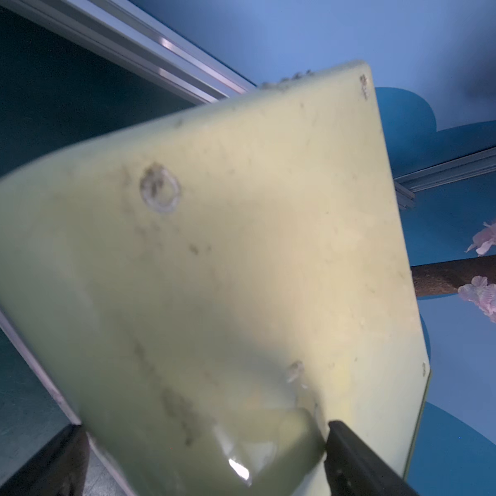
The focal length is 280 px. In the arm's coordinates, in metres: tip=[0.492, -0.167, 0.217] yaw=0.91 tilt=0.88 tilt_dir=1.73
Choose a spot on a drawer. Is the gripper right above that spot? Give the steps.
Drawer: at (202, 257)
Where the gripper would land: (209, 413)
Error right in the image ~ -0.023 m
Error up in the image ~ 0.046 m
Image right, in the arm's axes = (cos(yaw), sin(yaw)) = (cos(0.91), sin(0.91)) = (0.614, 0.790)
Image up, in the arm's axes = (-sin(yaw), cos(yaw)) = (-0.790, 0.614)
Move = error right * image right + error up * image up = -0.023 * (0.614, 0.790) + 0.046 * (-0.790, 0.614) = (-0.050, 0.010) m
Target = tip + move = (0.492, -0.167) + (-0.050, 0.010) = (0.442, -0.157) m
Length of the move = sqrt((-0.050)**2 + 0.010**2) = 0.051 m
Lined up (within 0.02 m)? 0.051 >= 0.02, so no
